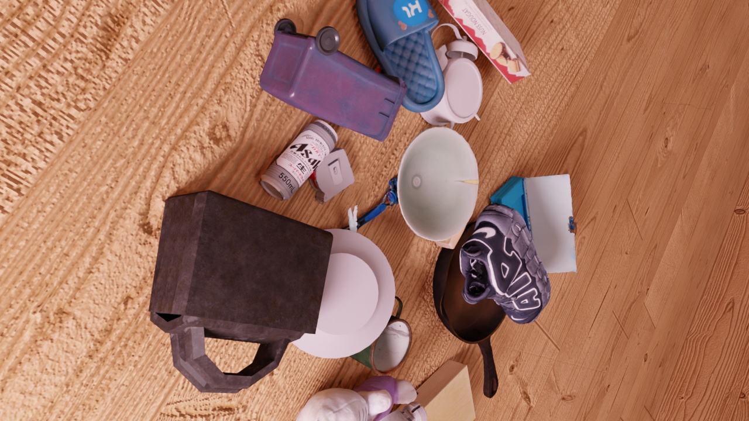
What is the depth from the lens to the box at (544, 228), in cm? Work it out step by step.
Edges: (548, 175), (548, 272)
Actual size across the line of sight ≈ 19.8 cm
Apparent size = 272 - 175 = 97 px
Focal length ≈ 540 px
Distance from the camera = focal length · actual size / apparent size = 540 · 19.8 / 97 = 110.2 cm
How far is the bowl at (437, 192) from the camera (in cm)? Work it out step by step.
Edges: (437, 127), (437, 243)
Actual size across the line of sight ≈ 17.9 cm
Apparent size = 243 - 127 = 116 px
Distance from the camera = focal length · actual size / apparent size = 540 · 17.9 / 116 = 83.3 cm
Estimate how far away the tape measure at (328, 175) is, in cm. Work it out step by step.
Edges: (311, 186), (348, 160)
Actual size across the line of sight ≈ 6.1 cm
Apparent size = √((348 - 311)² + (186 - 160)²) = 45 px
Distance from the camera = focal length · actual size / apparent size = 540 · 6.1 / 45 = 73.2 cm
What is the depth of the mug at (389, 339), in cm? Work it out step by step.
Edges: (402, 302), (357, 362)
Actual size across the line of sight ≈ 11.2 cm
Apparent size = √((402 - 357)² + (362 - 302)²) = 75 px
Distance from the camera = focal length · actual size / apparent size = 540 · 11.2 / 75 = 80.6 cm
